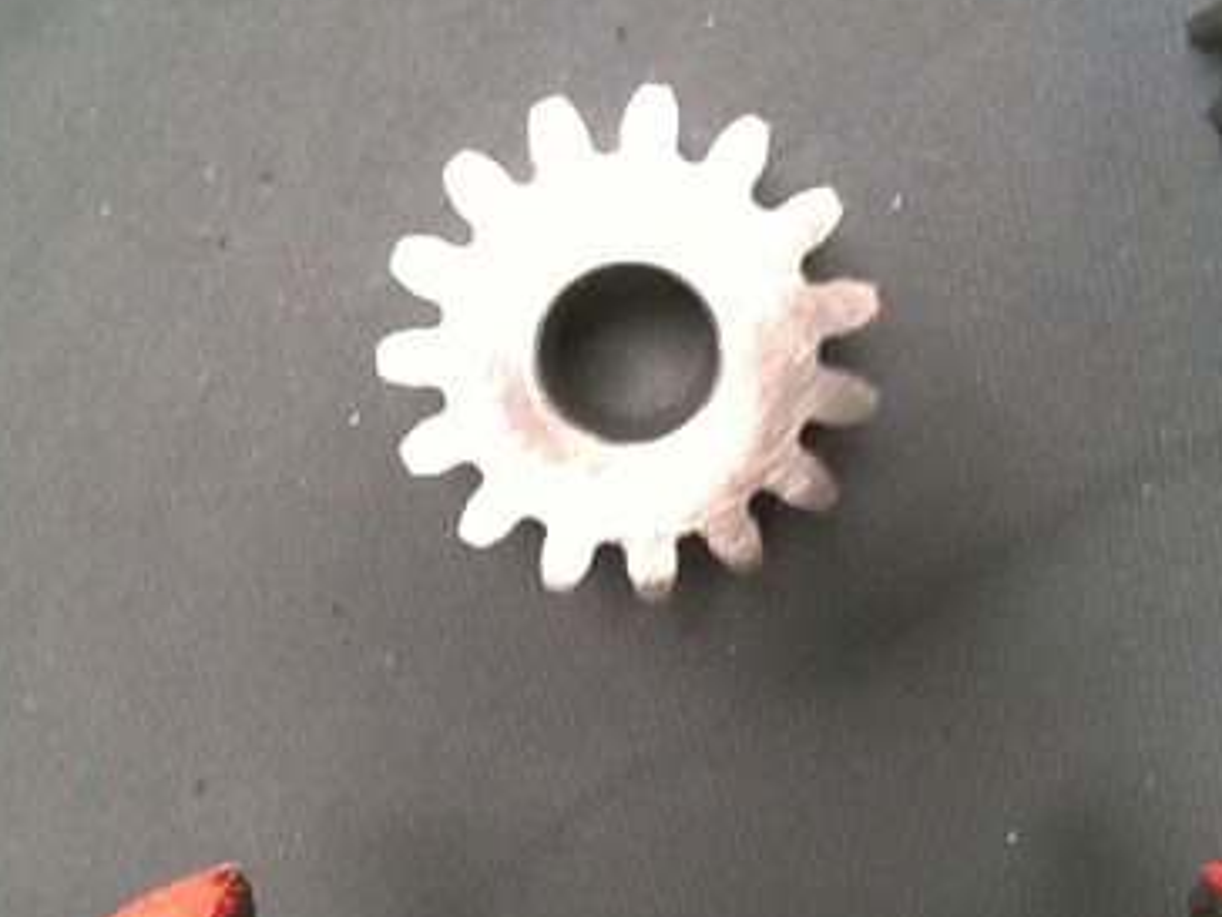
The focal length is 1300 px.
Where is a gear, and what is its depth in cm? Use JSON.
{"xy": [636, 206], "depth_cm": 10.6}
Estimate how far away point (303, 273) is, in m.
0.131
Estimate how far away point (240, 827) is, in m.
0.146
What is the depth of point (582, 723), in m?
0.141
